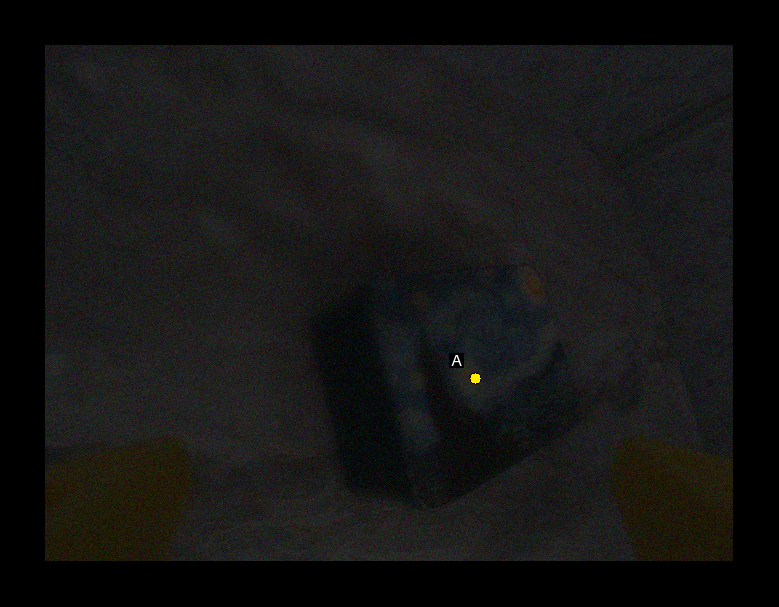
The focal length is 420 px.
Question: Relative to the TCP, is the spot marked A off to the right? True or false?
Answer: True.

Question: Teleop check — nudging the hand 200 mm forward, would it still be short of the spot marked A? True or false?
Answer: False.

